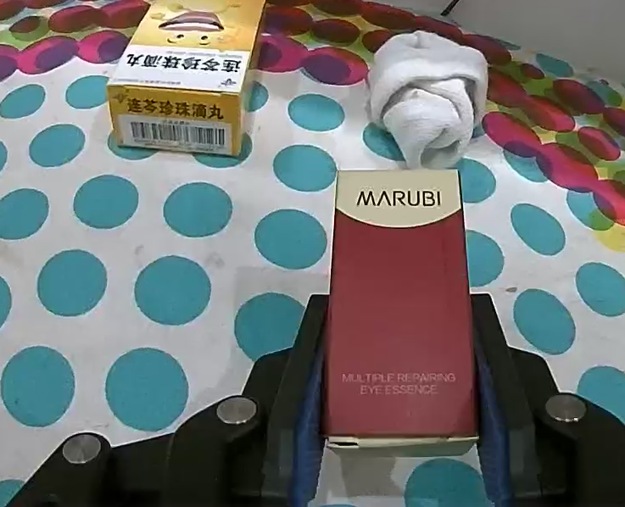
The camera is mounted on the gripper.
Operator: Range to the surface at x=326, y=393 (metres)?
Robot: 0.10
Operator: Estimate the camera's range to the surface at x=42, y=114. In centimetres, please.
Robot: 20
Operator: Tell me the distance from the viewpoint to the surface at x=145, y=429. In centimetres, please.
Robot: 13
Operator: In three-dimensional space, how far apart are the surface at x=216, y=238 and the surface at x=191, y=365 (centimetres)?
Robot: 5
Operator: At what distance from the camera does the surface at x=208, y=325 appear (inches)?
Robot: 6
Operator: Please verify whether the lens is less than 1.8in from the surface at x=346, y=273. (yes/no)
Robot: No
